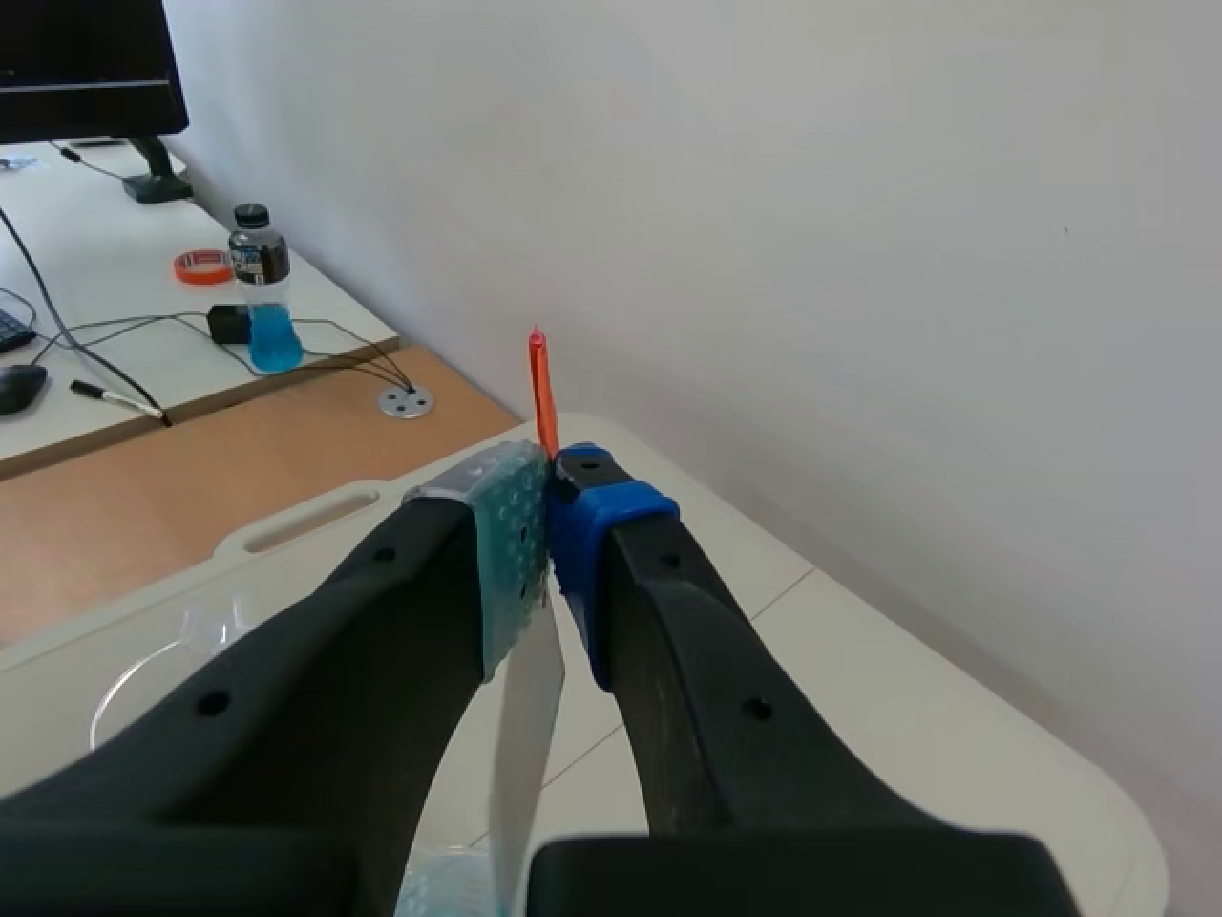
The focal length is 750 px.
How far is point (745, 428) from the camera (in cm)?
76.9
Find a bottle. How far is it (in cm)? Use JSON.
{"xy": [256, 247], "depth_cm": 92.7}
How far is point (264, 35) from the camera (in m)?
1.138
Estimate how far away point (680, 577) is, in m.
0.090
